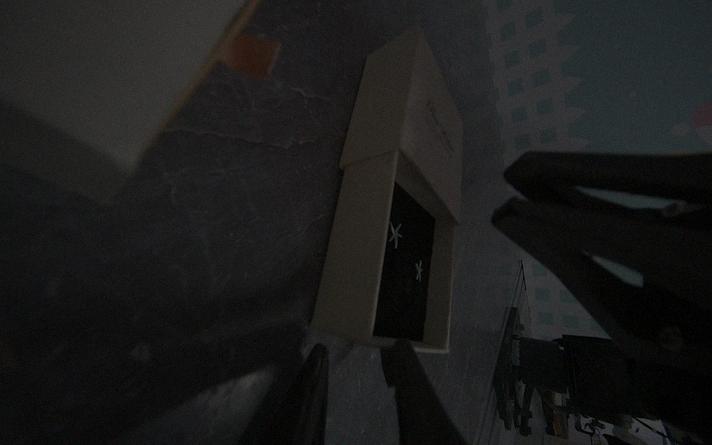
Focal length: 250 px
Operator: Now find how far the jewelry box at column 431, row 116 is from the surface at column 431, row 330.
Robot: 11.2 centimetres.
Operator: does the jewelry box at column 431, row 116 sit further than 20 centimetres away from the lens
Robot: No.
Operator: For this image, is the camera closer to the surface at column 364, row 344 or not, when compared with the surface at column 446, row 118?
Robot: Yes.
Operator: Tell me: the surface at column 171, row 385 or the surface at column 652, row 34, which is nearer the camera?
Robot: The surface at column 171, row 385.
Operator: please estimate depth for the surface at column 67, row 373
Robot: 5.2 centimetres.
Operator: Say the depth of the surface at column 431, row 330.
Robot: 14.1 centimetres.
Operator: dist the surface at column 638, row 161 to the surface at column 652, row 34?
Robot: 67.2 centimetres.
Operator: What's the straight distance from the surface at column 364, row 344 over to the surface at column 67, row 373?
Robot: 7.3 centimetres.
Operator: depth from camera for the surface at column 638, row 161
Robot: 6.7 centimetres.
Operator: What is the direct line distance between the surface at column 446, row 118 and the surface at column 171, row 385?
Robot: 16.9 centimetres.
